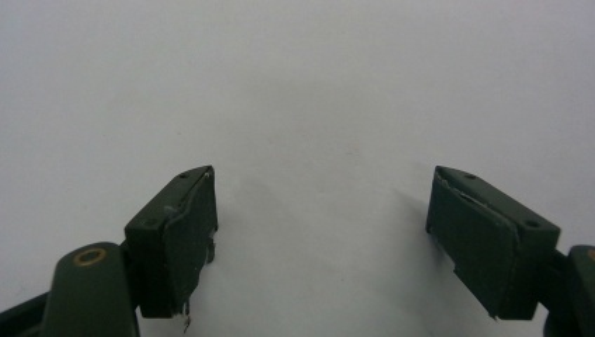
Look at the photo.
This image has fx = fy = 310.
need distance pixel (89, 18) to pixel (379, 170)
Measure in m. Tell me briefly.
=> The distance from pixel (89, 18) to pixel (379, 170) is 0.167 m.
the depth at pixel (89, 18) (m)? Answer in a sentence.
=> The distance between the camera and pixel (89, 18) comes out to 0.159 m.
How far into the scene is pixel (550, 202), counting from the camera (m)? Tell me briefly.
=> Measured from the camera, pixel (550, 202) is 0.114 m away.
